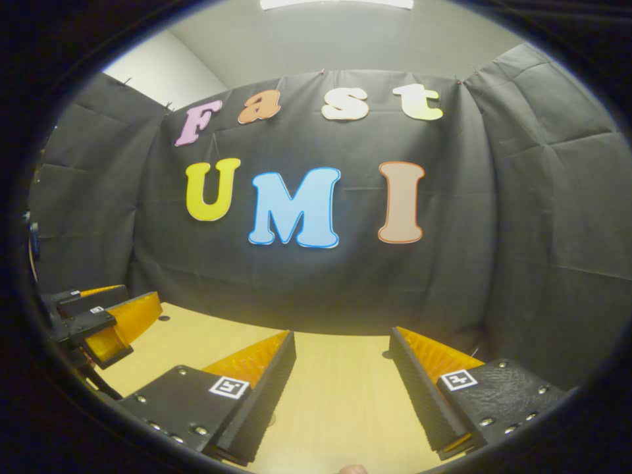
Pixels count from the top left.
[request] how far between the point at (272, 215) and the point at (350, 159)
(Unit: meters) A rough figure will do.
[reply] About 0.37 m.
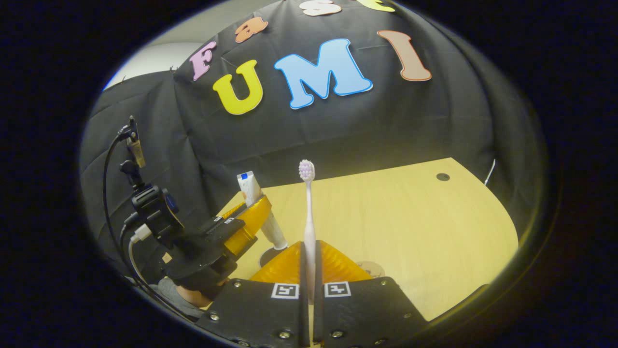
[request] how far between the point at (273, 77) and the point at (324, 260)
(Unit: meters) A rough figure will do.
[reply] About 0.78 m.
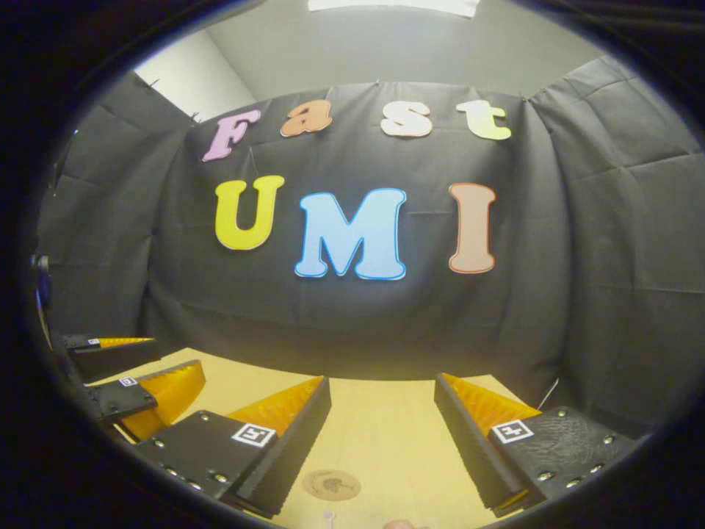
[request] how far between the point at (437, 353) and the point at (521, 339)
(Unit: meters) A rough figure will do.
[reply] About 0.21 m.
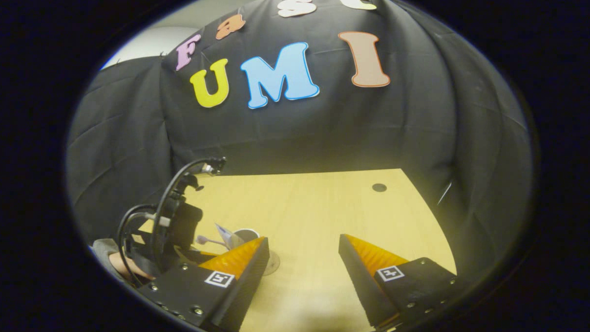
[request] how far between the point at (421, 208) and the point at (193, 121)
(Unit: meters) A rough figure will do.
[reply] About 1.29 m.
